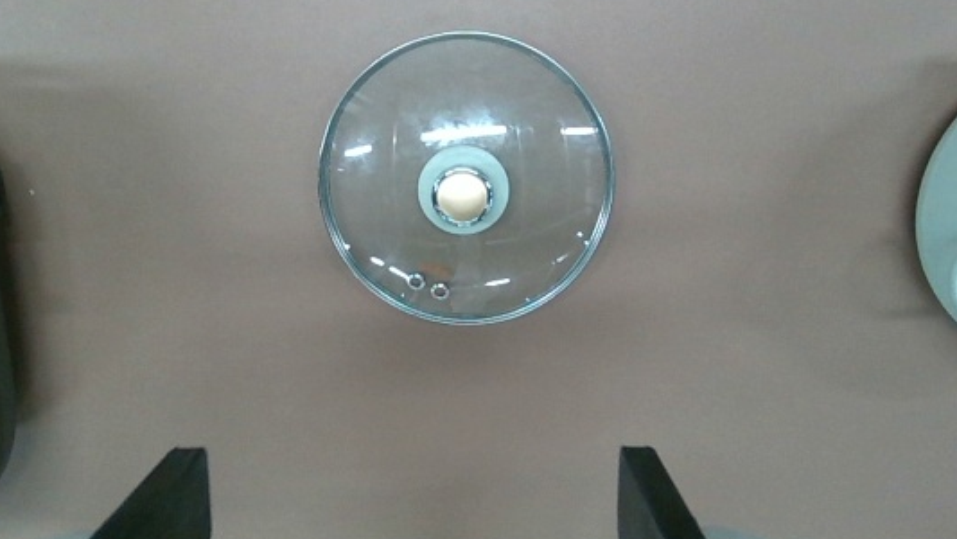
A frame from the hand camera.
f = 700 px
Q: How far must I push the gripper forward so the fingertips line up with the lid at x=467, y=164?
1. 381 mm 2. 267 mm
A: 1
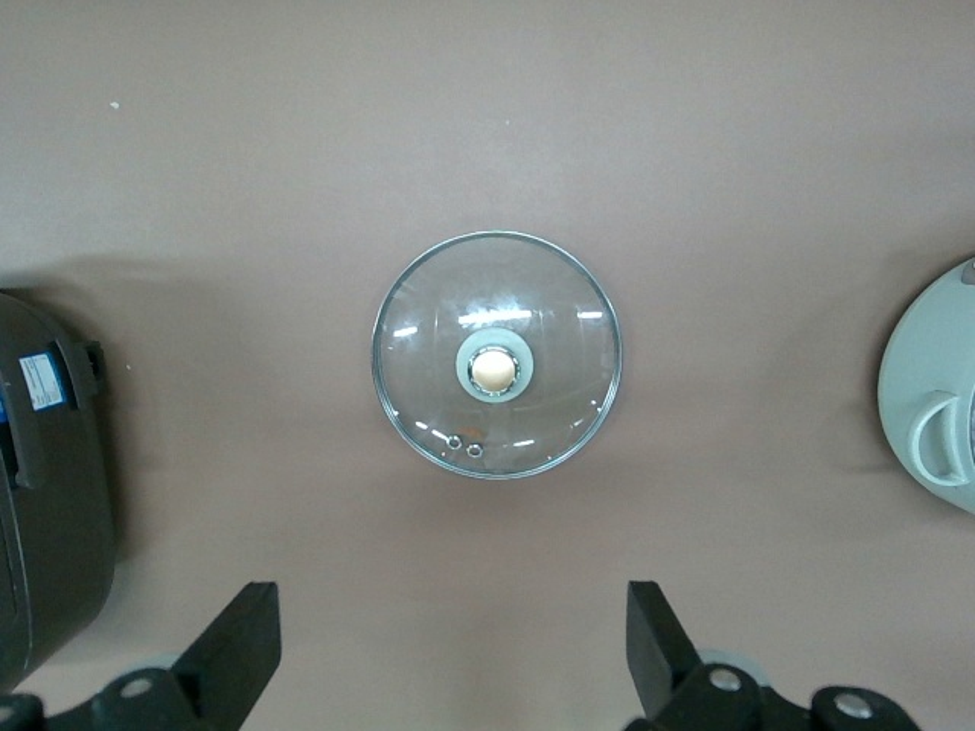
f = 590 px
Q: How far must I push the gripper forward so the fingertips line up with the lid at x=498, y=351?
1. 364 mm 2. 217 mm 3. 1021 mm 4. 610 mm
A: 1
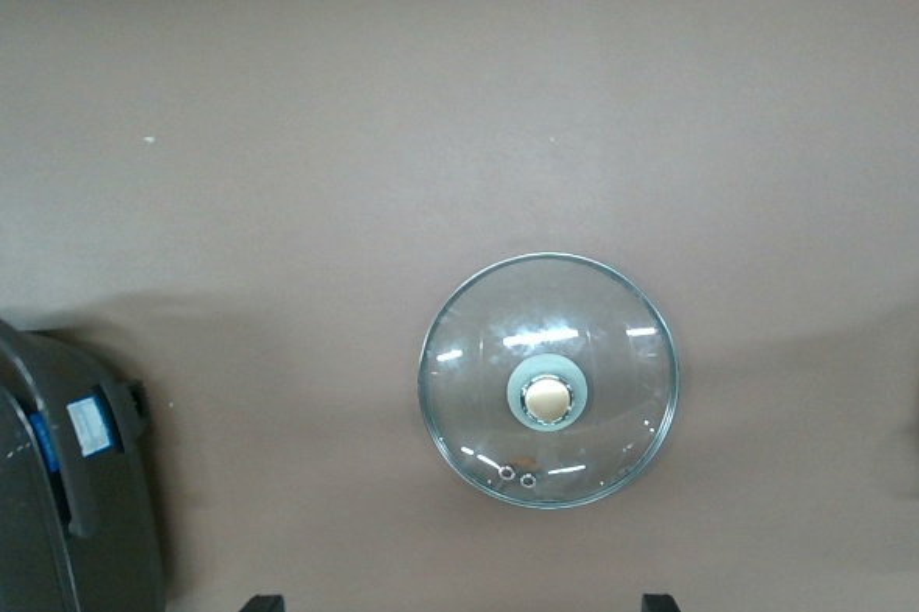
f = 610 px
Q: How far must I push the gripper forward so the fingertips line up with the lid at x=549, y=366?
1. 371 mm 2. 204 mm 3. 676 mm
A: 1
